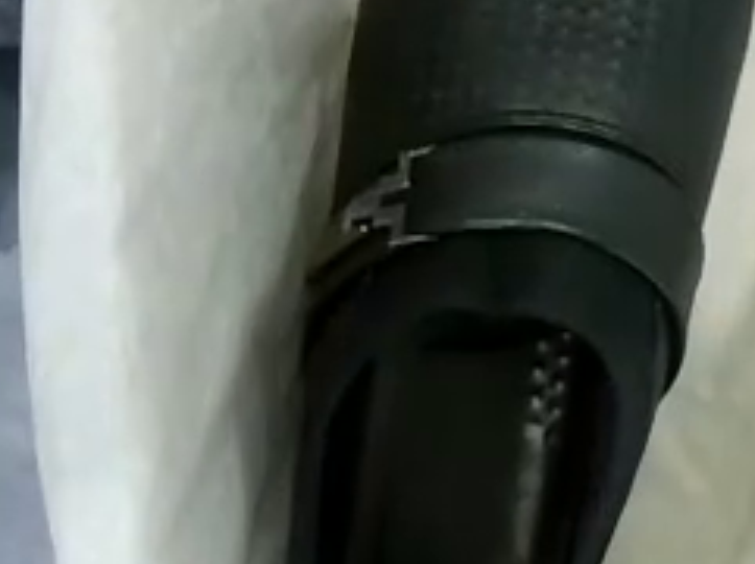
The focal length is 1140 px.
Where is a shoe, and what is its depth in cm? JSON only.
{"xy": [518, 227], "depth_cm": 20.5}
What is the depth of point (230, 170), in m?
0.219
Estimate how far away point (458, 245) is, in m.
0.208
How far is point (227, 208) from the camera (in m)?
0.220
